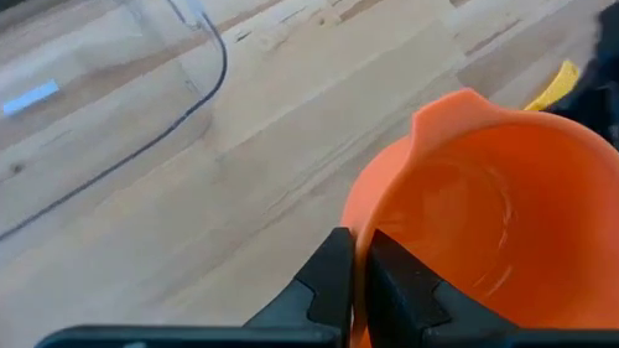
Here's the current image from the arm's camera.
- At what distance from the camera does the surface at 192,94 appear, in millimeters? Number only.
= 331
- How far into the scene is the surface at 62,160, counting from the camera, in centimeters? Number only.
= 30.4
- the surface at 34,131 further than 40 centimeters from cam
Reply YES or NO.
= NO
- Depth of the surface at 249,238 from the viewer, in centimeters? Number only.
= 32.2
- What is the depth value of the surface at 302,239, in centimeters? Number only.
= 33.0
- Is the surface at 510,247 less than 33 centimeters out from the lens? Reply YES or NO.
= YES
